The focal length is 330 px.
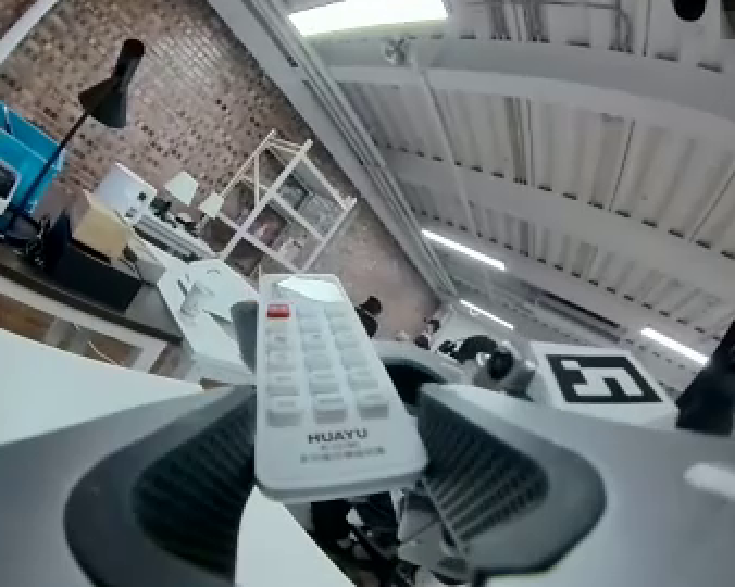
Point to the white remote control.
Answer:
[322, 388]

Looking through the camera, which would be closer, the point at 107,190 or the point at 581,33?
the point at 107,190

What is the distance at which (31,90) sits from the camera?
122.0 centimetres

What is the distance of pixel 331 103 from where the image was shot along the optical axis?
2.730m

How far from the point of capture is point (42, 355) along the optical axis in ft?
1.077

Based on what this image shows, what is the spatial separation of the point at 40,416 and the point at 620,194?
3.246m

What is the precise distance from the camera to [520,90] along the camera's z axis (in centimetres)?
161.3

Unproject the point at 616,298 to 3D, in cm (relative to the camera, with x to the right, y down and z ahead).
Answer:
(306.1, 17.8, 366.8)

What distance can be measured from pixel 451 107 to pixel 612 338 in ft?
12.329

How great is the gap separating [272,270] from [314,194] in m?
0.984

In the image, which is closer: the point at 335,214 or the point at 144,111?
the point at 144,111

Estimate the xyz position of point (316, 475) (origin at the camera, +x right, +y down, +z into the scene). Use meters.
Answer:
(-0.015, 0.058, 0.100)

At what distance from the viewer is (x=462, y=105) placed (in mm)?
2420

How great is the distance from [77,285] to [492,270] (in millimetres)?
5050

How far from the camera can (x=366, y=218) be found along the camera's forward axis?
4.406 m

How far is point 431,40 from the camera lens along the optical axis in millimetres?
1880

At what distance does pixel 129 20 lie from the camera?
1432 millimetres

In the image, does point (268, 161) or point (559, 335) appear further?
point (559, 335)
